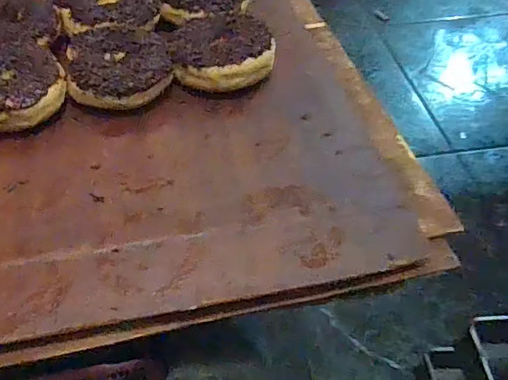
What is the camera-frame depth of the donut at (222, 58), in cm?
45.2
